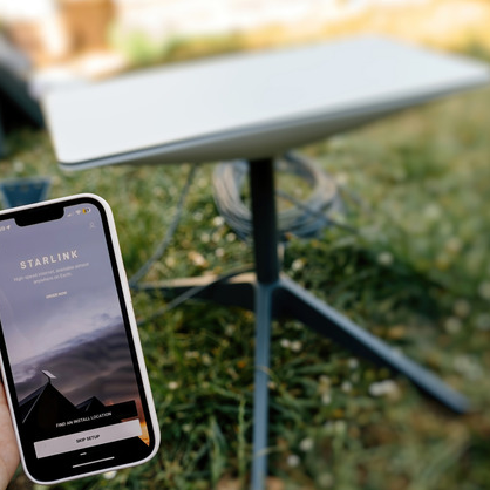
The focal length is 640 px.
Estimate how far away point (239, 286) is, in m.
0.87
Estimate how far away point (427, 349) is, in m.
0.96
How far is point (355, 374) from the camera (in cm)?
88.4
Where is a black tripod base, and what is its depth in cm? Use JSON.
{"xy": [312, 318], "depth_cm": 87.2}
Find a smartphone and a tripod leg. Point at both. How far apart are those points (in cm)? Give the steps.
Smartphone: at (67, 339), depth ≈ 38.0 cm
Tripod leg: at (261, 389), depth ≈ 78.9 cm
Offset in the image plane ≈ 16.4 cm
Depth offset = 78.9 - 38.0 = 40.9 cm
Distance = sqrt(offset in the image plane^2 + depth offset^2) = sqrt(16.4^2 + 40.9^2) = 44.1 cm
